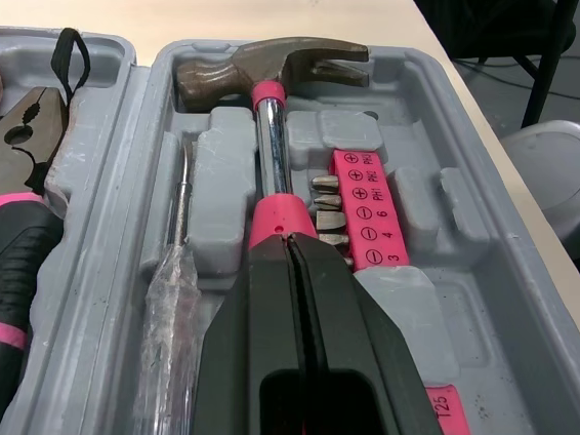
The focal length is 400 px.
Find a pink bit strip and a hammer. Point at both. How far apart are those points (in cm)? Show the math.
Pink bit strip: pixel (365, 208), depth ≈ 12.4 cm
Hammer: pixel (267, 65), depth ≈ 15.7 cm
Difference in the image plane ≈ 6.4 cm
Depth difference = 15.7 - 12.4 = 3.3 cm
Total distance = √(difference in the image plane² + depth difference²) = √(6.4² + 3.3²) = 7.2 cm
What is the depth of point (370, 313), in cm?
6.8
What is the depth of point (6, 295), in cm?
10.0
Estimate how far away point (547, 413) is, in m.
0.096
